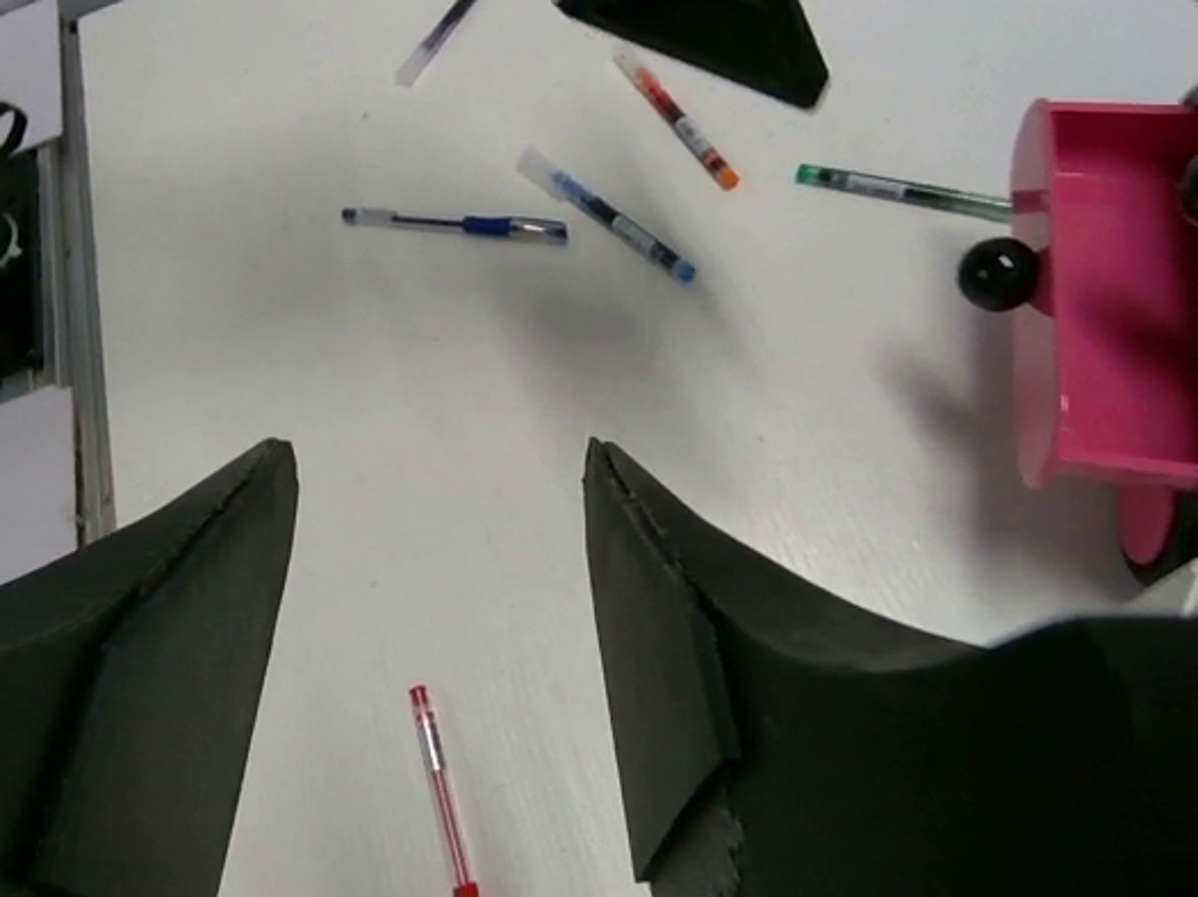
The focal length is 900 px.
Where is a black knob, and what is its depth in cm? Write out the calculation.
Pixel: (1000, 272)
Edges: (998, 240), (998, 310)
Span in the image = 310 - 240 = 70 px
Actual span ≈ 2.9 cm
Distance = focal length × actual span / span in the image = 900 × 2.9 / 70 = 37.3 cm
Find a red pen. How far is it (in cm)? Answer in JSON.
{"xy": [427, 731], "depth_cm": 40.6}
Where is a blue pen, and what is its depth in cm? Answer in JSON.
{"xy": [534, 167], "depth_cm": 56.8}
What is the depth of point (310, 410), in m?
0.51
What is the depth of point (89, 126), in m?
0.69
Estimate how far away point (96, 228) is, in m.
0.63
